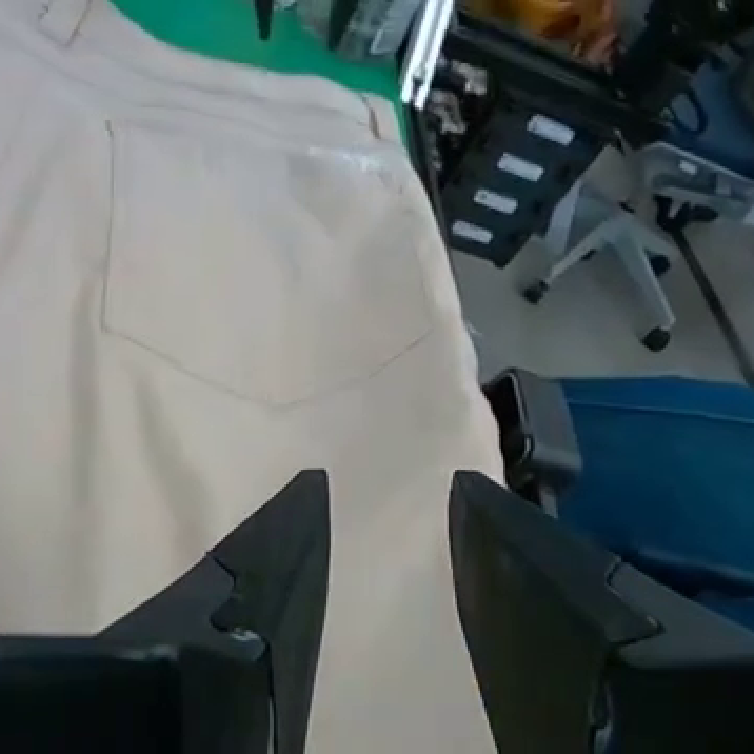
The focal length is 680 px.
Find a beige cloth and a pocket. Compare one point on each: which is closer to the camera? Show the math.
Beige cloth: pixel (41, 291), depth ≈ 27.1 cm
Pocket: pixel (266, 289), depth ≈ 30.6 cm
Comparison: 27.1 < 30.6
Closer to the camera: beige cloth
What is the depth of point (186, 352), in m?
0.27
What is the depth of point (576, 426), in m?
0.56
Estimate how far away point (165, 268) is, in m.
0.30
